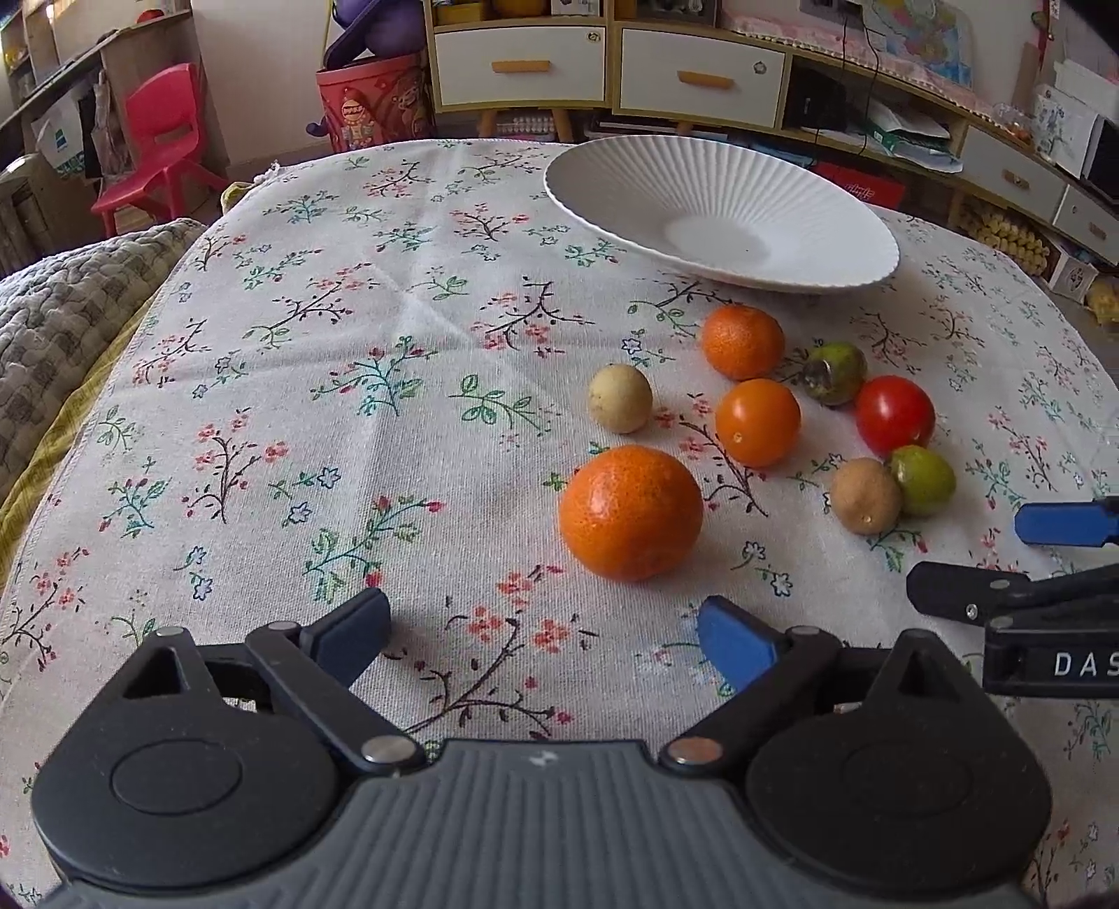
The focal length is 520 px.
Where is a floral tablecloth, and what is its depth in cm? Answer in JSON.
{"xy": [350, 392], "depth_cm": 21.4}
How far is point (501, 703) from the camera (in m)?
0.137
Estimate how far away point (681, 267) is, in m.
0.206
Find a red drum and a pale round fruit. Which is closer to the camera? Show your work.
Red drum: at (368, 105), depth ~ 91.8 cm
Pale round fruit: at (619, 397), depth ~ 18.8 cm
Comparison: 18.8 < 91.8
Closer to the camera: pale round fruit
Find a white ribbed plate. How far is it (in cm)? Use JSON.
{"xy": [826, 210], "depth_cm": 27.7}
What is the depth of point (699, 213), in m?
0.305
